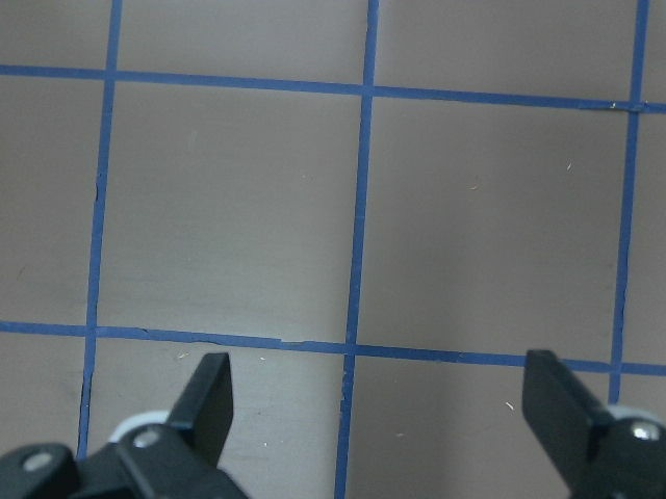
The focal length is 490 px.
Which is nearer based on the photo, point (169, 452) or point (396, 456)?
point (169, 452)

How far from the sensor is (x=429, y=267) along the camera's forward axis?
439 millimetres

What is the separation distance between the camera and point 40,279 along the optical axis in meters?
0.44

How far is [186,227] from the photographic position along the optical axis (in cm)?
44.3

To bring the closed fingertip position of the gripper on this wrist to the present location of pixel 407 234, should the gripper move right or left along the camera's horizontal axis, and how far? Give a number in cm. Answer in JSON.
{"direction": "right", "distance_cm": 4.8}

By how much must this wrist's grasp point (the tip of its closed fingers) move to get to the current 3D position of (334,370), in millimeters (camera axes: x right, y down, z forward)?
(-18, 72, 280)

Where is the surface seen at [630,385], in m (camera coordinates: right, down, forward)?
(0.259, 0.123, 0.435)

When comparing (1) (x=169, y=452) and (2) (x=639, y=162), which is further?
(2) (x=639, y=162)

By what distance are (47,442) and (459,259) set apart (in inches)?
16.16

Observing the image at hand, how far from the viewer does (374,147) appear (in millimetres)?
441

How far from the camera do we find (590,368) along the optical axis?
1.429 feet

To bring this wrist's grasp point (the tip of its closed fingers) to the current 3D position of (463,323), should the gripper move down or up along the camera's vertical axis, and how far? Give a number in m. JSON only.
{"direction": "down", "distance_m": 0.030}

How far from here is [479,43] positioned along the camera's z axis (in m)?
0.44

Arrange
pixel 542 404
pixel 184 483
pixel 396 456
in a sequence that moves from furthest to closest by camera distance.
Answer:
pixel 396 456 > pixel 542 404 > pixel 184 483

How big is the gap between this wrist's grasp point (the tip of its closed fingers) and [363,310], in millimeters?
281

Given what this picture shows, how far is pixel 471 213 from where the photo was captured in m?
0.44

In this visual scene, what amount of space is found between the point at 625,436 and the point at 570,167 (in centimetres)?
38.7

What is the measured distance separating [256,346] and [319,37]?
0.29m

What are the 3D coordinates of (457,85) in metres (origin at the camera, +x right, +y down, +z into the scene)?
(0.105, -0.148, 0.441)

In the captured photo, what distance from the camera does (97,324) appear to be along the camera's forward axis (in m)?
0.44

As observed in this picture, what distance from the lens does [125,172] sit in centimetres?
44.4

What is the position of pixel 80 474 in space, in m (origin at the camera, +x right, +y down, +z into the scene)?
(-0.052, 0.045, 0.097)

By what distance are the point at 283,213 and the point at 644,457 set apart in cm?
37.4

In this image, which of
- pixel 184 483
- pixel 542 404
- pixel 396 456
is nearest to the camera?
pixel 184 483

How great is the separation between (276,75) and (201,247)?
172 mm

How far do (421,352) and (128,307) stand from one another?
0.27m
